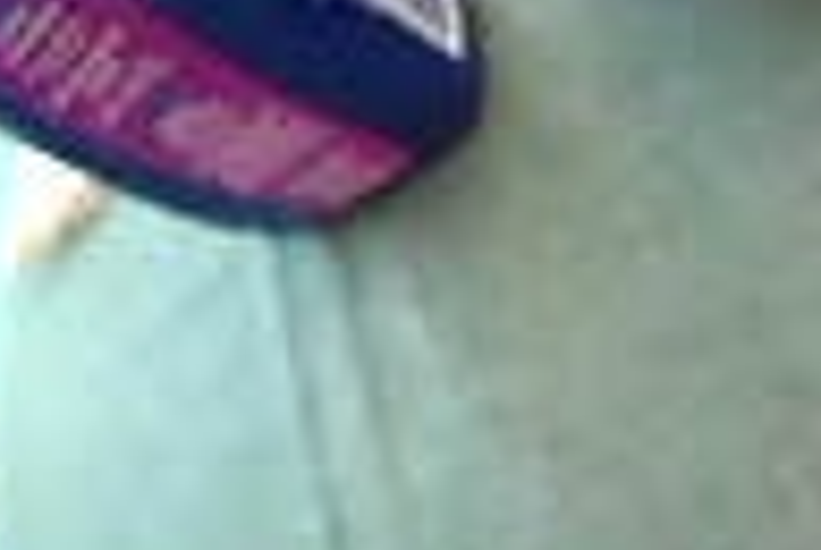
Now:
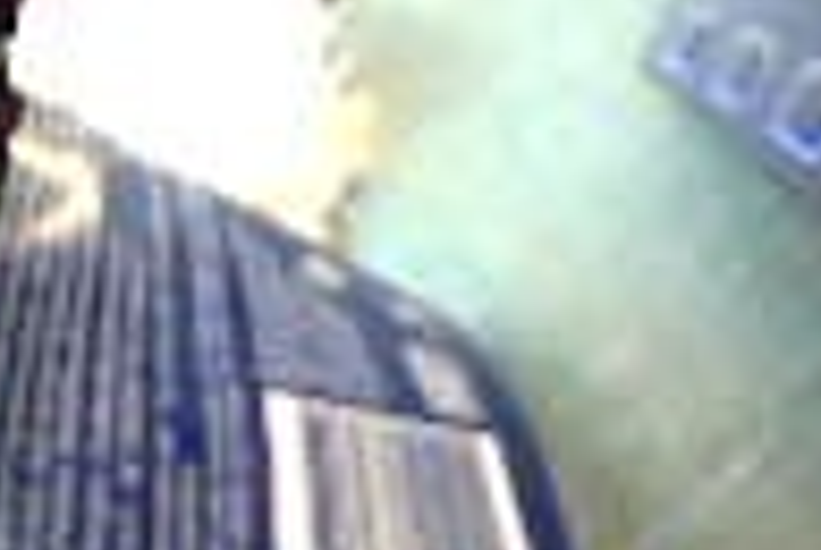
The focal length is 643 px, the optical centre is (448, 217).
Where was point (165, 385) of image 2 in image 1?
out of view
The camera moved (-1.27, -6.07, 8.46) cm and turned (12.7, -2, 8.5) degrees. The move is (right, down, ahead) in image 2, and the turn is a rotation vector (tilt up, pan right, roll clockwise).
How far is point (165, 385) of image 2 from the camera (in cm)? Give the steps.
In image 1: out of view, so can't triangulate
Estimated depth ~ 5.9 cm
